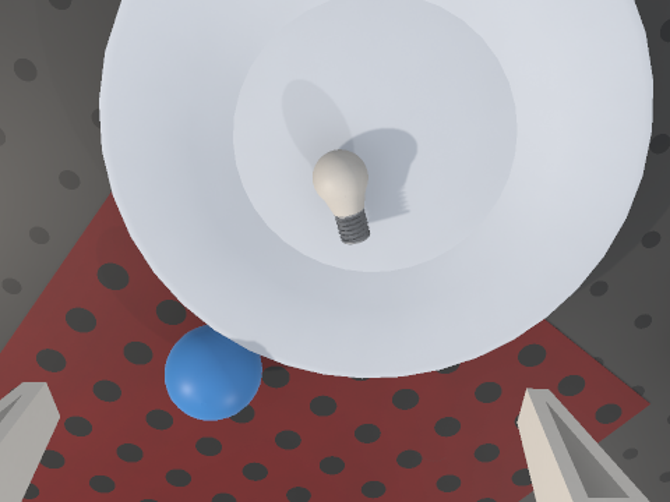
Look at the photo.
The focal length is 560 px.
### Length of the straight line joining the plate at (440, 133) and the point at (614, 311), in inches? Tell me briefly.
The real-world distance between the plate at (440, 133) and the point at (614, 311) is approximately 4.7 inches.

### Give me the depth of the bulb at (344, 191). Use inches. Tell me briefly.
The range from the camera to the bulb at (344, 191) is 7.7 inches.

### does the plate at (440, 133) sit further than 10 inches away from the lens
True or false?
false

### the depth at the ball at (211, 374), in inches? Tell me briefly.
In this image, the depth of the ball at (211, 374) is roughly 8.6 inches.

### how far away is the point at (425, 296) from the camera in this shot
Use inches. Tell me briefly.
From the viewpoint of this photo, the point at (425, 296) is 9.2 inches away.

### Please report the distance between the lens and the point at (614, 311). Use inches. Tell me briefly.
The camera is separated from the point at (614, 311) by 9.7 inches.

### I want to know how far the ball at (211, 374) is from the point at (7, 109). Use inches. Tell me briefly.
The straight-line distance between the ball at (211, 374) and the point at (7, 109) is 4.9 inches.

